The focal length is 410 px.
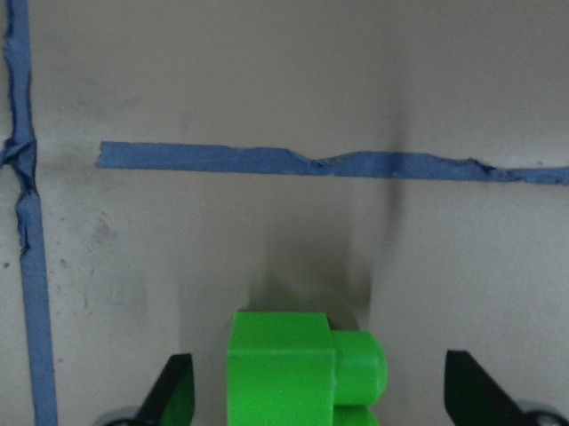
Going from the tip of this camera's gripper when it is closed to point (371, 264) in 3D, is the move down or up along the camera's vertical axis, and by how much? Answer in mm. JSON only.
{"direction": "up", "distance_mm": 36}

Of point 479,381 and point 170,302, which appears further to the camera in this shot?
point 170,302

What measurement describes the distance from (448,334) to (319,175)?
3.46 inches

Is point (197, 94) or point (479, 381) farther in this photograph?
point (197, 94)

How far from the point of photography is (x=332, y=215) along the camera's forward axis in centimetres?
16.5

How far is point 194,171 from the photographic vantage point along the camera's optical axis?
160mm

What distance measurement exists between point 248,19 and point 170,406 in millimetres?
131

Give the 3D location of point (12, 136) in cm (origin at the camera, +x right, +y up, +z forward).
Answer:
(-10.4, 2.9, 15.6)

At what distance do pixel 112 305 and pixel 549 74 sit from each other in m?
0.195

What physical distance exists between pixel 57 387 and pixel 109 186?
0.092m

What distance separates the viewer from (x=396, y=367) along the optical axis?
0.178m

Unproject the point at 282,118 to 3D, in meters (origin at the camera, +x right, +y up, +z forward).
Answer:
(-0.002, 0.036, 0.157)

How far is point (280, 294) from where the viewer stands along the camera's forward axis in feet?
0.560

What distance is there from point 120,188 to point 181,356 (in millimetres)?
68

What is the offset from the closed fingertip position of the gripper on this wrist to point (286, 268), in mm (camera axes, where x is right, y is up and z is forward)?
(-12, 35, 9)

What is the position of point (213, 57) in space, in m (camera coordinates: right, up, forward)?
(-0.027, 0.058, 0.152)

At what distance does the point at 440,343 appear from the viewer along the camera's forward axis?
17.7 centimetres

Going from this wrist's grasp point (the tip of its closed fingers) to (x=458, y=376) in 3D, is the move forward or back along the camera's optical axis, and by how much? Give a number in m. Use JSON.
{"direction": "back", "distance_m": 0.026}

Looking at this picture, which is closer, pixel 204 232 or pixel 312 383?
pixel 312 383

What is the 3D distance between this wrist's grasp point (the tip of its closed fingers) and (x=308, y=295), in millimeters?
26

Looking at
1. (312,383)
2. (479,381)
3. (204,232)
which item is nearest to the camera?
(479,381)

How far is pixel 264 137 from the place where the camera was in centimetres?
15.8

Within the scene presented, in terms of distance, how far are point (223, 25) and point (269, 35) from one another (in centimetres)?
1.7

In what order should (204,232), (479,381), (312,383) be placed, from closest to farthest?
1. (479,381)
2. (312,383)
3. (204,232)

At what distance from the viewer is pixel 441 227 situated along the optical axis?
6.57 inches

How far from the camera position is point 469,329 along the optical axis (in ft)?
0.576

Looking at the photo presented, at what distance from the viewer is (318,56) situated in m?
0.153
